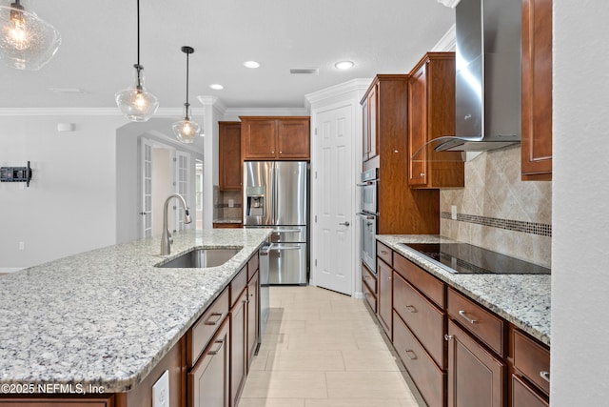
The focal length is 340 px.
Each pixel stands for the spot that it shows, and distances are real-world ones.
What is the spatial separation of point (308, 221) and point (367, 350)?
7.42ft

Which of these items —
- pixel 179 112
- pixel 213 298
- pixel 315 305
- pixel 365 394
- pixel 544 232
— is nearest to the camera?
pixel 213 298

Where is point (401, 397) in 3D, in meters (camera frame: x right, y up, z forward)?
(0.59, -1.19, 2.06)

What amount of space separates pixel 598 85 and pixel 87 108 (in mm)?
6284

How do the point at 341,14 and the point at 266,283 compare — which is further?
the point at 266,283

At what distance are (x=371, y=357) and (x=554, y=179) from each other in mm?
2243

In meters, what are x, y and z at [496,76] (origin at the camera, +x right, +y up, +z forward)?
(1.02, 0.67, 1.80)

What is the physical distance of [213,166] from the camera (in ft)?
16.1

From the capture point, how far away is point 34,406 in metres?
0.66

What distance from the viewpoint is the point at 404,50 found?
10.7ft

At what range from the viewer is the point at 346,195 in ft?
13.7

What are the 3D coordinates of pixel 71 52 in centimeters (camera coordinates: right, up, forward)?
(-225, 146, 326)

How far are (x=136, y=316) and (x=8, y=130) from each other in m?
6.35

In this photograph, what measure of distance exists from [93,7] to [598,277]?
10.5ft

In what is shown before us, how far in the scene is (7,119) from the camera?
5.39 meters

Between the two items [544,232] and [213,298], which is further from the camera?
[544,232]

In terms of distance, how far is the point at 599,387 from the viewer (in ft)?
1.75

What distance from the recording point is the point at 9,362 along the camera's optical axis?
683 millimetres

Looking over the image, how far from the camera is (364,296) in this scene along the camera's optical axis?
3.77m

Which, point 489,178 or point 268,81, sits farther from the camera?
point 268,81

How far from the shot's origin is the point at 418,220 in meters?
3.18

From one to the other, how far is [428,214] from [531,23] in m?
2.12

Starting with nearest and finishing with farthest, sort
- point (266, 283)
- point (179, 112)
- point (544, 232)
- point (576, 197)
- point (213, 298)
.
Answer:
point (576, 197)
point (213, 298)
point (544, 232)
point (266, 283)
point (179, 112)
